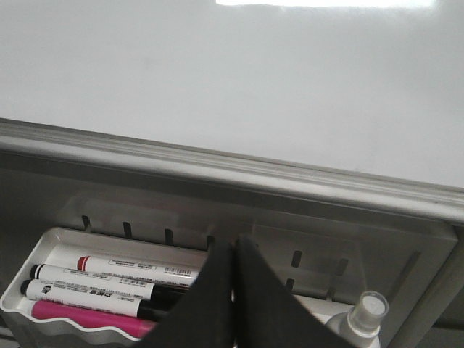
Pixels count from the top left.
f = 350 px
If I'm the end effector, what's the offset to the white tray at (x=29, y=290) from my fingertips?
173 mm left, 134 mm down and 151 mm forward, relative to the hand.
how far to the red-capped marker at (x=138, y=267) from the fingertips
I estimate 241 mm.
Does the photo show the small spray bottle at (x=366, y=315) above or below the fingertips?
In the photo, the small spray bottle at (x=366, y=315) is below the fingertips.
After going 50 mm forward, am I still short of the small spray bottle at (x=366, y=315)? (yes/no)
Yes
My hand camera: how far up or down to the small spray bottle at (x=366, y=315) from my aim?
Nudge it 119 mm down.
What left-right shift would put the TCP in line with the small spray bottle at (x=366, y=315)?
95 mm right or so.
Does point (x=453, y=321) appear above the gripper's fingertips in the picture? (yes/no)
No.
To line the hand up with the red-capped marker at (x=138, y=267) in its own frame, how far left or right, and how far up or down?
To line the gripper up with the red-capped marker at (x=138, y=267) in its own frame, it should move 88 mm left and 134 mm down.
